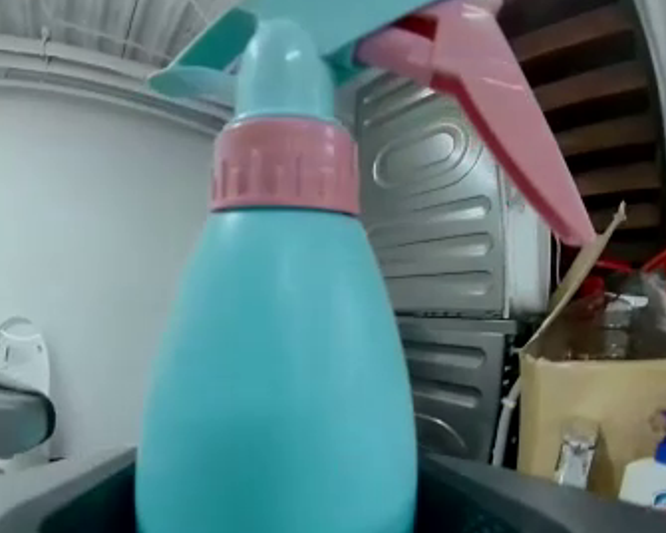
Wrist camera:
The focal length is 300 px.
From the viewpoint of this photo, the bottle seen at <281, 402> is 0.056m away.
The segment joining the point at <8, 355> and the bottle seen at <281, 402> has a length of 2.095m.
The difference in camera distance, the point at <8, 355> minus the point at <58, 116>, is -0.407m.
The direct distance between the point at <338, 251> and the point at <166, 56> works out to 2.498m.
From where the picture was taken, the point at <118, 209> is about 1.702m away.
